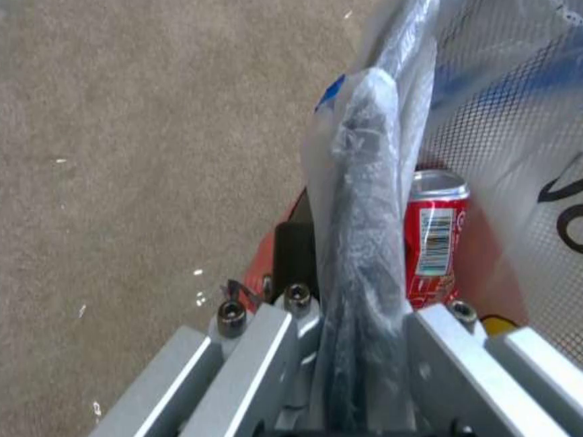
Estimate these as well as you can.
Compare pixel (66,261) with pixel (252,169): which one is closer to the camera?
pixel (66,261)

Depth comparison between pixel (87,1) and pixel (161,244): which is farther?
pixel (87,1)

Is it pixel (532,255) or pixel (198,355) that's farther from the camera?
pixel (532,255)

